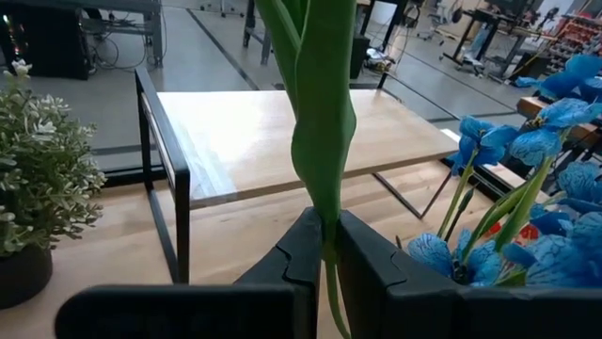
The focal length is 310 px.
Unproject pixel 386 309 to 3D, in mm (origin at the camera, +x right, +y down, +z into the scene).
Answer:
(17, 28, 62)

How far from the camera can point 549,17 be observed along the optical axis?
4493mm

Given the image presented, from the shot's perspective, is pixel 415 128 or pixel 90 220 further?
pixel 415 128

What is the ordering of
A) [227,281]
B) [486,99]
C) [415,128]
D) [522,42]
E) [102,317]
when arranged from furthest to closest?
1. [522,42]
2. [486,99]
3. [415,128]
4. [227,281]
5. [102,317]

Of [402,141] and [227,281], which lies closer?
[227,281]

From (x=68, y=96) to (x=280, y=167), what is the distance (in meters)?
2.495

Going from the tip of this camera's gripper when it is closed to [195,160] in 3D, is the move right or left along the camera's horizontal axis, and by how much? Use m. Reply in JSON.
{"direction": "left", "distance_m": 0.112}

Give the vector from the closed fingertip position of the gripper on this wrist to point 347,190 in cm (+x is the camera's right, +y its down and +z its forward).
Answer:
(7.1, 1.5, 44.7)

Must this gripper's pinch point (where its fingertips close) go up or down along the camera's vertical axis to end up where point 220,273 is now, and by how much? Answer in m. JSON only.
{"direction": "down", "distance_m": 0.103}

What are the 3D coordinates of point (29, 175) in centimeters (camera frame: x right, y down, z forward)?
(-20.1, 0.3, 22.1)

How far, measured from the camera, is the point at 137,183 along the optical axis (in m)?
0.449

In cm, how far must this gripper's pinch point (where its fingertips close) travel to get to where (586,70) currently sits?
12.9

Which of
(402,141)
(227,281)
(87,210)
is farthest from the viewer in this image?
(402,141)

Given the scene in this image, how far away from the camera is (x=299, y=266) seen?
6.5 centimetres

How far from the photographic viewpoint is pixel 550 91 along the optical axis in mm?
141

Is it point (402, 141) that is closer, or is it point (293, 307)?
point (293, 307)

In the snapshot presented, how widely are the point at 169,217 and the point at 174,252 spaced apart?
0.061 metres

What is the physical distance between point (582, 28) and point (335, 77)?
6290 millimetres

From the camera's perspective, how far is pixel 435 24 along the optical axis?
5.258 metres

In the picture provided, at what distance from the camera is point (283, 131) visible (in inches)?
14.57

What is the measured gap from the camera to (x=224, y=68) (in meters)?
3.162

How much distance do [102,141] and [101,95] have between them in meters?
0.597

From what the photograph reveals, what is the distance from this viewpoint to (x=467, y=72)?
525.6 cm

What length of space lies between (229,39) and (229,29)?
38.9cm

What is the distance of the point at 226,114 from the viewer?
36.8 cm

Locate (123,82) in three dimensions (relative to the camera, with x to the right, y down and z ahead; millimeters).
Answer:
(-1455, -728, 2455)

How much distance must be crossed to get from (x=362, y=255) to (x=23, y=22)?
289.4 centimetres
